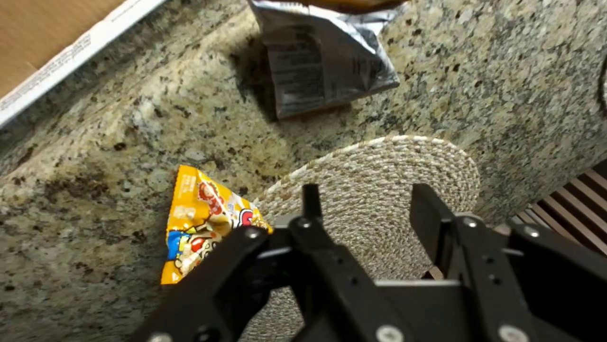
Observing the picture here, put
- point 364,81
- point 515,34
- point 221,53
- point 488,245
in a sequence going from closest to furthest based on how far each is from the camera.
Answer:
1. point 488,245
2. point 221,53
3. point 364,81
4. point 515,34

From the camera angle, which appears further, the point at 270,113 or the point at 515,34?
the point at 515,34

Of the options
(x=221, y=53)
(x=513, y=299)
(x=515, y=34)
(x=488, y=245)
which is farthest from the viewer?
(x=515, y=34)

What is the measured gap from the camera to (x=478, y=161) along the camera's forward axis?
399 millimetres

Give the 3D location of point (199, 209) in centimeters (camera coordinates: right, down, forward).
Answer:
(-7.8, 2.8, 25.7)

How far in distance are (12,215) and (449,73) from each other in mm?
342

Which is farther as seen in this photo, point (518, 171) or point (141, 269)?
point (518, 171)

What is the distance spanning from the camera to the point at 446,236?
133mm

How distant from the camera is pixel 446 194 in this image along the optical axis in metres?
0.405

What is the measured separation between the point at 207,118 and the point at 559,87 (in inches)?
14.42

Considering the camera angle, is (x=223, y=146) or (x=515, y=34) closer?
(x=223, y=146)

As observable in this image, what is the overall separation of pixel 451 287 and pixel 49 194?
9.76 inches

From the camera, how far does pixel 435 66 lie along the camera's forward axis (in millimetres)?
285

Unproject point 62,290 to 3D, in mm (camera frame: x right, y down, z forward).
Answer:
(-203, 100, 291)

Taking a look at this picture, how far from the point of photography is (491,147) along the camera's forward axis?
39.2cm

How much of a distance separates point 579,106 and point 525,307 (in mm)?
442

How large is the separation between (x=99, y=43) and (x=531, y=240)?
0.306 meters

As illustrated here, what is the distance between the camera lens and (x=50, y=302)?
29.7 cm

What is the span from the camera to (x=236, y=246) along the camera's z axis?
0.360 ft

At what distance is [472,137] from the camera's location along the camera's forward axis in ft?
1.199

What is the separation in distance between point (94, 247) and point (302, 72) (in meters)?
0.209

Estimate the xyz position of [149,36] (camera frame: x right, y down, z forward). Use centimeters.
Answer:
(-12.8, -11.1, 28.6)

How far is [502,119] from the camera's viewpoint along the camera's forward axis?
0.367 m
